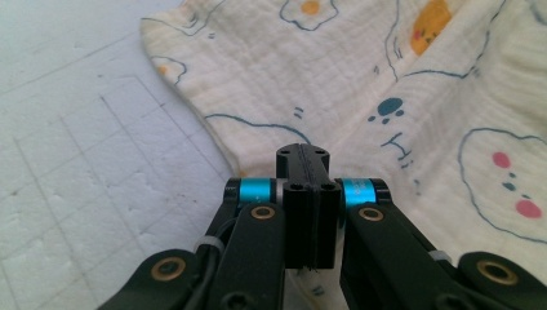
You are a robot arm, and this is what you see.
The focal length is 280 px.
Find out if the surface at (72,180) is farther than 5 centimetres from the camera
Yep
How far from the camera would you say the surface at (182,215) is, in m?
0.109 metres
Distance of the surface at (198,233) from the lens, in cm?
10.6 centimetres
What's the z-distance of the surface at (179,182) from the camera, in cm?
11.6 centimetres
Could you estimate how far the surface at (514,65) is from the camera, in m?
0.151 metres
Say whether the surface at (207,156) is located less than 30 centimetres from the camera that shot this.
Yep
